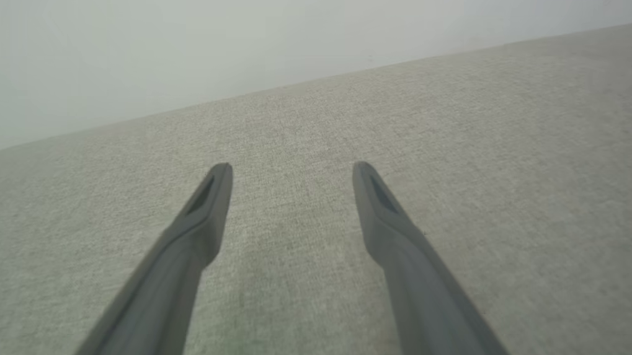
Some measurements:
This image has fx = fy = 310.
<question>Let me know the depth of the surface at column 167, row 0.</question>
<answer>Somewhere near 386 millimeters.</answer>
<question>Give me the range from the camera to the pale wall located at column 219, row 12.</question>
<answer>It's about 409 millimeters away.</answer>
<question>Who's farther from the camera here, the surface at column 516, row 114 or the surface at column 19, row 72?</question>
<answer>The surface at column 19, row 72 is further away.</answer>
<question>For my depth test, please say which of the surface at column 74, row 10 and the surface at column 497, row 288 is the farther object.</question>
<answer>The more distant is the surface at column 74, row 10.</answer>
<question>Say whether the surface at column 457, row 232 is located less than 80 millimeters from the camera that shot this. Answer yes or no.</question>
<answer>No.</answer>
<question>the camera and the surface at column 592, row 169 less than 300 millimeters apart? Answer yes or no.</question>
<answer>Yes.</answer>
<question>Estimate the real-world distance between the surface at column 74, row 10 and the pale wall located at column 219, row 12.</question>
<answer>It comes to 193 millimeters.</answer>
